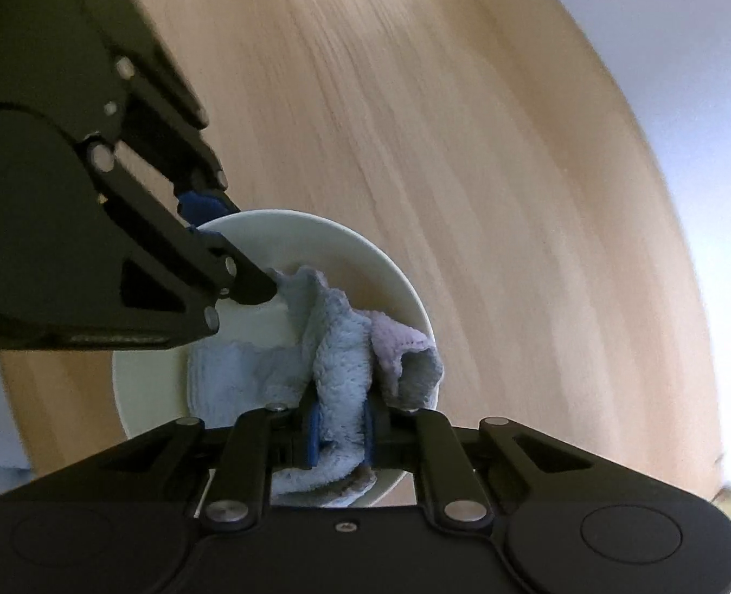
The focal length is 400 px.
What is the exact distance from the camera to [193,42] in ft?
0.829

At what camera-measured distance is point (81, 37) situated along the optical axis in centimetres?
6.8

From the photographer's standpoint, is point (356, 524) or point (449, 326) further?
point (449, 326)

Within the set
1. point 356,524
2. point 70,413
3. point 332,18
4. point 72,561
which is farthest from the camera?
point 332,18

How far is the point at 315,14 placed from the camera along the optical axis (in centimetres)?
27.0

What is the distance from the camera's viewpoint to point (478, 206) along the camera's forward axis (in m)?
0.270

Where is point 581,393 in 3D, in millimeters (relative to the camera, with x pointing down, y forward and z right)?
(72, 267, 165)

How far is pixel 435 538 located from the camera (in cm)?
5.1

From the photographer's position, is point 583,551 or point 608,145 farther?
point 608,145

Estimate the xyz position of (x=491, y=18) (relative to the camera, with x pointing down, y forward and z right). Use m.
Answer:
(-0.260, 0.295, 0.121)

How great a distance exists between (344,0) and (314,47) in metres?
0.065

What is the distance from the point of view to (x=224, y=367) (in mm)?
154

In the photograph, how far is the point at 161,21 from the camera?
0.820 feet

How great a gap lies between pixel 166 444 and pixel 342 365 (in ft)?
0.194

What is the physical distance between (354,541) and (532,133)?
31.9cm

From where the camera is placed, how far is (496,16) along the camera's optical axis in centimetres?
29.6

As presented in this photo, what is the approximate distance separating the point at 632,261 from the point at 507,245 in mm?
128

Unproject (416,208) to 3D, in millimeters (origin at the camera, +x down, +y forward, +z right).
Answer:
(-59, 264, 34)

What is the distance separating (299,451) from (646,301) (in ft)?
1.064

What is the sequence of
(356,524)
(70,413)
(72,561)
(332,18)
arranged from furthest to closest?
(332,18)
(70,413)
(356,524)
(72,561)

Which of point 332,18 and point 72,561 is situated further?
point 332,18

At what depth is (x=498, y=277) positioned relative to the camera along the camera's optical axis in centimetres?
26.7

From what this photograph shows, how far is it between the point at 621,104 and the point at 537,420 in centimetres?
30.3
